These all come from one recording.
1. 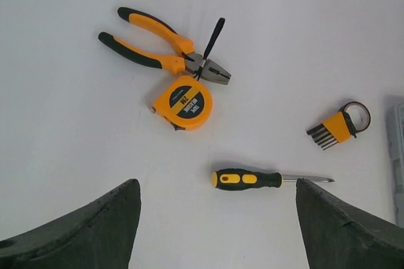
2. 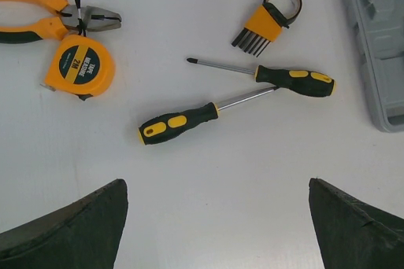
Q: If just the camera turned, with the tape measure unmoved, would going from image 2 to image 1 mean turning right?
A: No
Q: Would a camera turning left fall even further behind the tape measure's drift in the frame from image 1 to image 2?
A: No
